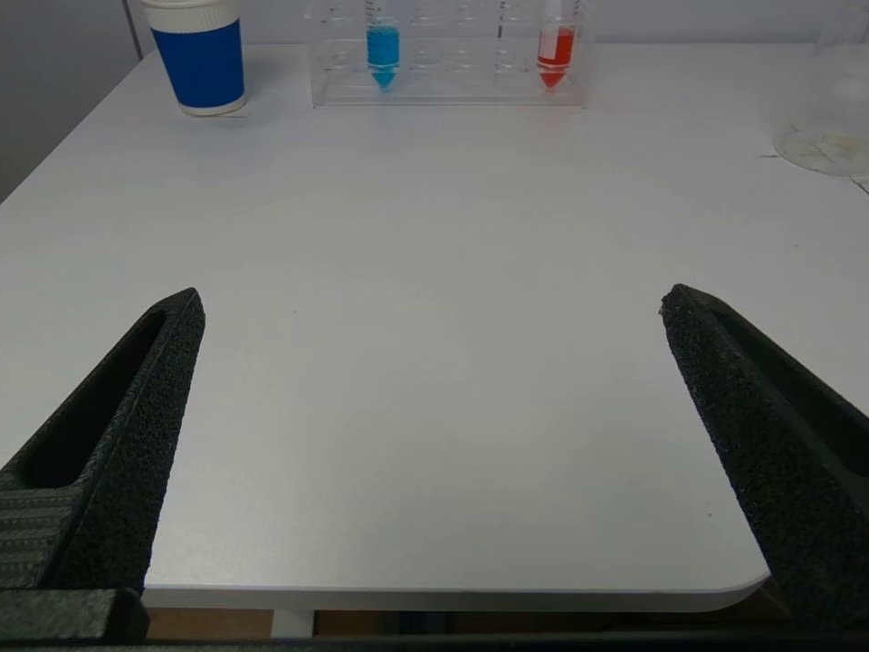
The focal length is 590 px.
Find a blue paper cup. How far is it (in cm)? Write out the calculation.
Location: (205, 43)
Endpoints: (162, 58), (241, 53)
Apparent span = √((241 - 162)² + (58 - 53)²) = 79 px
True span ≈ 6.4 cm
Distance from the camera = focal length · true span / apparent span = 590 · 6.4 / 79 = 47.8 cm
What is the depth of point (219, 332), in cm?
30.8
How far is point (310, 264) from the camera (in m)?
0.350
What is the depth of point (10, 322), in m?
0.316
